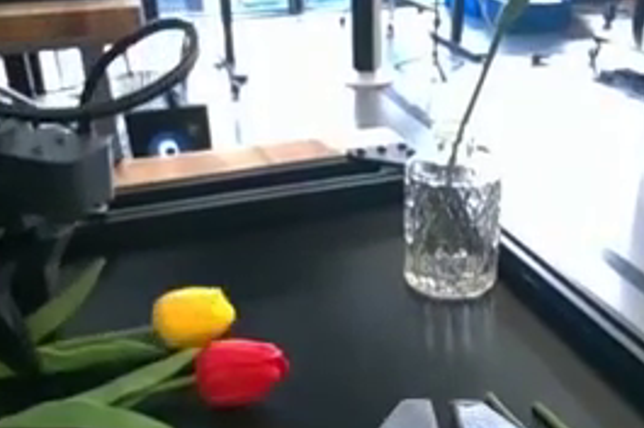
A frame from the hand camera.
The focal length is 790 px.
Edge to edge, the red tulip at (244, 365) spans 48 mm.
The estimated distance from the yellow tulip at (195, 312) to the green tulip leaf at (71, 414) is 86 mm.
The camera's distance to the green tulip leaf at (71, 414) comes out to 401 mm.
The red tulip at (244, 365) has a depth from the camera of 412 mm.
